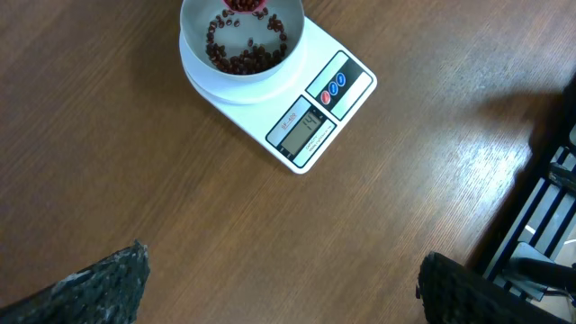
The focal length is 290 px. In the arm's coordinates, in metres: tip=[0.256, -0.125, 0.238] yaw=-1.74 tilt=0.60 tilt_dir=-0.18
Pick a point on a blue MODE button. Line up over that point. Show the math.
Blue MODE button: at (340, 79)
Where the gripper would land: (286, 222)
Error right in the picture: about 0.064 m
Error up in the picture: about 0.168 m
Picture right, in the arm's axes = (cos(yaw), sin(yaw)) = (cos(-1.74), sin(-1.74)) = (-0.168, -0.986)
Picture up, in the arm's axes = (-sin(yaw), cos(yaw)) = (0.986, -0.168)
Move = error right * picture right + error up * picture up = 0.064 * (-0.168, -0.986) + 0.168 * (0.986, -0.168) = (0.155, -0.091) m
Target = tip + move = (0.256, -0.125) + (0.155, -0.091) = (0.411, -0.216) m
Distance to move = sqrt(0.155^2 + (-0.091)^2) = 0.180 m
Lined up before the move (within 0.02 m)? 0.180 >= 0.02, so no
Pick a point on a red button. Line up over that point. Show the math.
Red button: at (325, 97)
Where the gripper would land: (286, 222)
Error right in the picture: about 0.044 m
Error up in the picture: about 0.146 m
Picture right, in the arm's axes = (cos(yaw), sin(yaw)) = (cos(-1.74), sin(-1.74)) = (-0.168, -0.986)
Picture up, in the arm's axes = (-sin(yaw), cos(yaw)) = (0.986, -0.168)
Move = error right * picture right + error up * picture up = 0.044 * (-0.168, -0.986) + 0.146 * (0.986, -0.168) = (0.137, -0.068) m
Target = tip + move = (0.256, -0.125) + (0.137, -0.068) = (0.393, -0.193) m
Distance to move = sqrt(0.137^2 + (-0.068)^2) = 0.153 m
Lined up before the move (within 0.02 m)? 0.153 >= 0.02, so no
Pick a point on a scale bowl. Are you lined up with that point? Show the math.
Scale bowl: at (194, 21)
Where the gripper would land: (286, 222)
Error right in the picture: about -0.096 m
Error up in the picture: about 0.207 m
Picture right, in the arm's axes = (cos(yaw), sin(yaw)) = (cos(-1.74), sin(-1.74)) = (-0.168, -0.986)
Picture up, in the arm's axes = (-sin(yaw), cos(yaw)) = (0.986, -0.168)
Move = error right * picture right + error up * picture up = -0.096 * (-0.168, -0.986) + 0.207 * (0.986, -0.168) = (0.220, 0.060) m
Target = tip + move = (0.256, -0.125) + (0.220, 0.060) = (0.476, -0.065) m
Distance to move = sqrt(0.220^2 + 0.060^2) = 0.228 m
Lined up (within 0.02 m)? 0.228 >= 0.02, so no
